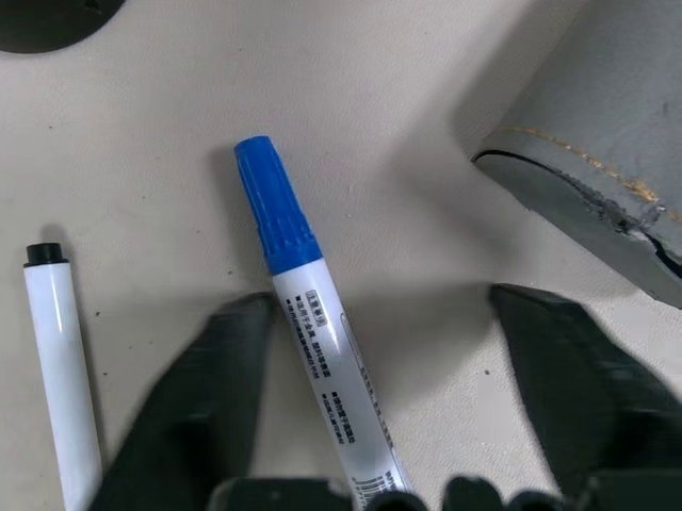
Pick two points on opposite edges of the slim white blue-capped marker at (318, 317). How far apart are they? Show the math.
Physical size: about 1.3 cm
Edge pixels: (292, 328), (343, 309)
Size in the image = sqrt((343 - 292)^2 + (328 - 309)^2) = 54 px
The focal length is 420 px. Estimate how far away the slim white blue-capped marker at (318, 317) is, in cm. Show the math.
Depth = focal length * physical size / size in the image = 420 * 1.3 / 54 = 10.1 cm
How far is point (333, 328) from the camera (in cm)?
10.0
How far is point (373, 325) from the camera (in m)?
0.110
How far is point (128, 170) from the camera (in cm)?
11.2
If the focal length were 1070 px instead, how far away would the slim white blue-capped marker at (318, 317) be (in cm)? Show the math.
Depth = focal length * physical size / size in the image = 1070 * 1.3 / 54 = 25.8 cm
